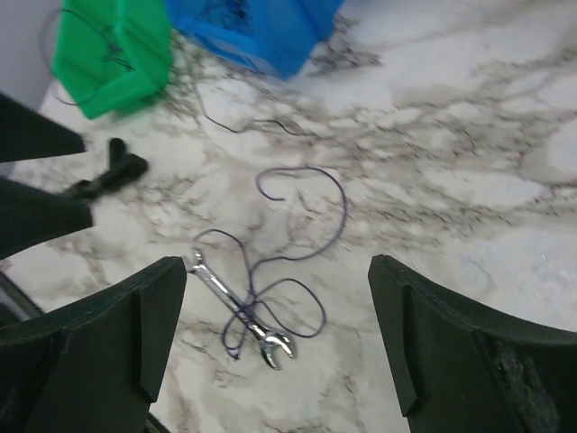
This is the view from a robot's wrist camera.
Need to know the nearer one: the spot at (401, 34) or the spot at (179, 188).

The spot at (401, 34)

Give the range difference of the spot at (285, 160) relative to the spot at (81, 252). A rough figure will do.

-11 centimetres

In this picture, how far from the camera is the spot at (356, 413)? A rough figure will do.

25 centimetres

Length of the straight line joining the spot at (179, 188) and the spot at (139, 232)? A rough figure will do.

7 centimetres

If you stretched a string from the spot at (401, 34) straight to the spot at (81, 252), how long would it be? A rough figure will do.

43 centimetres

